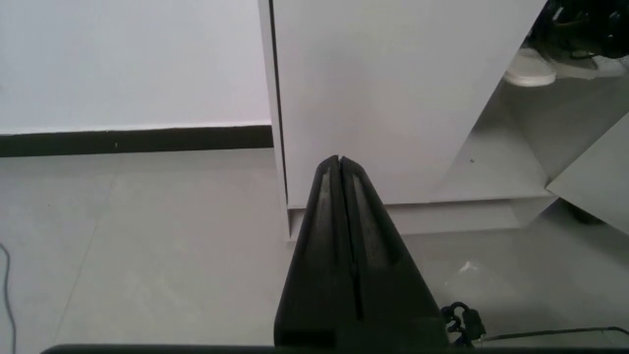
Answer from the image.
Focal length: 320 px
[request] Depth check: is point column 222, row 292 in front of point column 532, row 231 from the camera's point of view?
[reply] Yes
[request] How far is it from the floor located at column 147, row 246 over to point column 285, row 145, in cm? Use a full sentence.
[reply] The distance of the floor located at column 147, row 246 from point column 285, row 145 is about 36.0cm.
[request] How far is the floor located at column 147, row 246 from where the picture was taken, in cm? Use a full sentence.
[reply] Seen from the camera, the floor located at column 147, row 246 lies at a depth of 56.3cm.
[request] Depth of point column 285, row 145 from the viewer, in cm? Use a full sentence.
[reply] Seen from the camera, point column 285, row 145 lies at a depth of 36.9cm.
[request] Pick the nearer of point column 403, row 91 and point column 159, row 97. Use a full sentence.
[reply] Between point column 159, row 97 and point column 403, row 91, the nearer to the camera turns out to be point column 403, row 91.
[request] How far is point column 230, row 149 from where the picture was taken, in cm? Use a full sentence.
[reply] The distance from the camera to point column 230, row 149 is 68.5cm.
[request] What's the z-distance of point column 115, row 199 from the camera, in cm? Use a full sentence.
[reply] Looking through the camera, point column 115, row 199 is about 61.4cm away.
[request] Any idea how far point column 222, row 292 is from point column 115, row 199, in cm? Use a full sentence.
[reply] Point column 115, row 199 lies at a distance from point column 222, row 292 of about 28.9cm.
